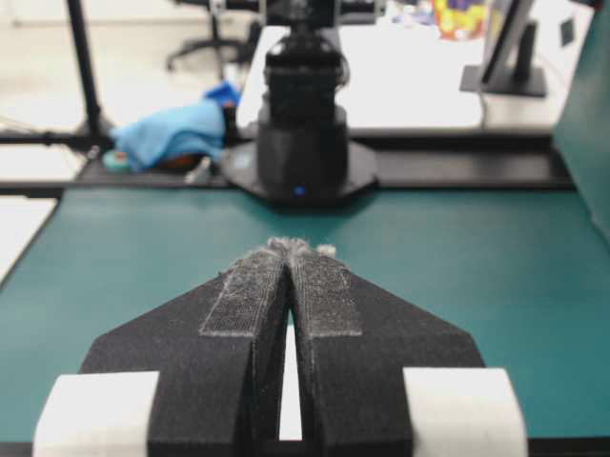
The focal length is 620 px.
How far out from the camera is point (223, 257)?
67.8cm

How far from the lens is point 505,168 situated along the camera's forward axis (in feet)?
2.829

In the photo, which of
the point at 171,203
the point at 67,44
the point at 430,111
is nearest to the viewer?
the point at 171,203

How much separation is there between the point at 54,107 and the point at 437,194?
275.5 cm

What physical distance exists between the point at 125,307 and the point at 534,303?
40.3 cm

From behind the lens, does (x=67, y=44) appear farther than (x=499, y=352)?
Yes

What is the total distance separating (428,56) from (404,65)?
92mm

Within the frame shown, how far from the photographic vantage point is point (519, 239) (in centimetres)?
71.6

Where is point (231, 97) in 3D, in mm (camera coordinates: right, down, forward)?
(-113, -227, 1003)

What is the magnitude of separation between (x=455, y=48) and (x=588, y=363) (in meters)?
1.008

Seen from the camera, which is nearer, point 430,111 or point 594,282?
point 594,282

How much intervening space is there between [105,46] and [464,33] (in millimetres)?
3011

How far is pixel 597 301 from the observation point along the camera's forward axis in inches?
24.37

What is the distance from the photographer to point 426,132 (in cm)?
94.7

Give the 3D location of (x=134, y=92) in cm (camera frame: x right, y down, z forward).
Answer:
(-85.4, -74.4, 318.2)

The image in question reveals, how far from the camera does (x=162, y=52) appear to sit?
12.479 feet

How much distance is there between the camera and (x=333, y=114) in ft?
2.429

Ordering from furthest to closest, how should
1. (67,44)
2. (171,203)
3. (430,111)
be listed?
(67,44) > (430,111) > (171,203)

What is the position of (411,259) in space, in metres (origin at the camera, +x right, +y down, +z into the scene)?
(0.121, 0.024, 0.680)

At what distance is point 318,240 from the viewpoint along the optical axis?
27.93 inches

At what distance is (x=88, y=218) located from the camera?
747 mm

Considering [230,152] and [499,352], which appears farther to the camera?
[230,152]

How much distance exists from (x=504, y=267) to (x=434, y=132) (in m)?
0.340
